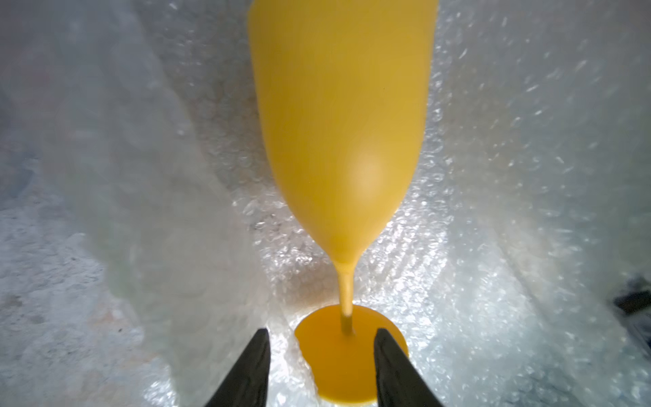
From this vantage point, how far off is the point at (234, 186)?
a: 0.217 metres
b: 0.142 metres
c: 0.332 metres
b: 0.142 metres
Are the camera and the point at (73, 250) separated by more than 0.2 metres?
a: Yes
b: No
b: No
Range to the point at (72, 213)?
a: 0.117 metres
b: 0.187 metres
c: 0.074 metres
a: 0.117 metres
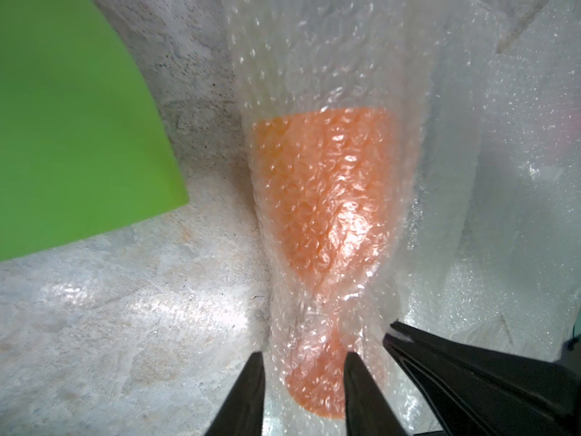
From this vantage point, how far off is the point at (121, 337)?
a: 0.037 metres
b: 0.077 metres
c: 0.161 metres
c: 0.161 metres
Are the camera and the point at (156, 234) separated by more than 0.4 metres?
a: Yes
b: No
b: No
Range to the point at (84, 286)?
a: 0.150 metres
b: 0.107 metres
c: 0.210 metres
a: 0.150 metres
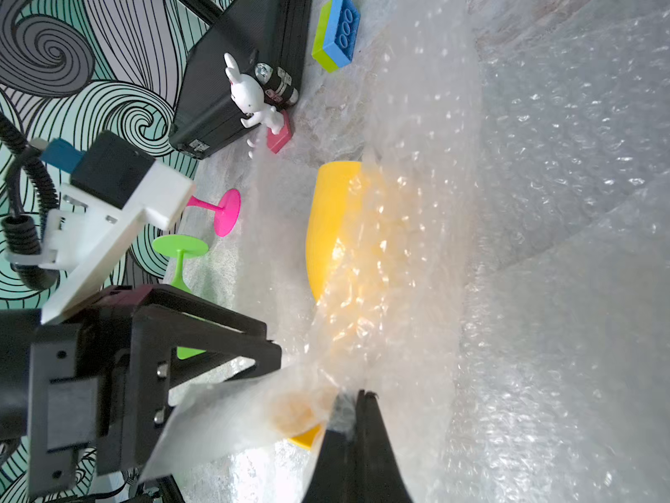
From this vantage point, how far off is the point at (181, 185)?
a: 0.078 metres
b: 0.159 metres
c: 0.112 metres
b: 0.159 metres
Are the camera and the point at (142, 36) separated by more than 1 metre?
a: No
b: Yes
a: No
Range to the point at (471, 325)?
a: 0.102 metres
b: 0.057 metres
c: 0.183 metres
c: 0.183 metres
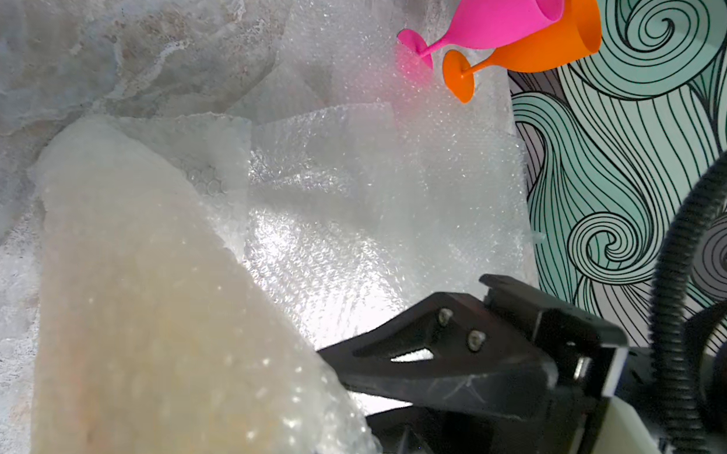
From this vantage point, how far off is the point at (404, 226)?
a: 0.217 metres
b: 0.331 metres
c: 0.142 metres
d: 0.505 metres
d: 0.505 metres
Are the camera and the point at (459, 317) separated by more than 0.4 metres?
a: No
b: Yes
a: No
Range to the point at (339, 92)?
a: 0.457 metres
b: 0.226 metres
a: 0.457 metres
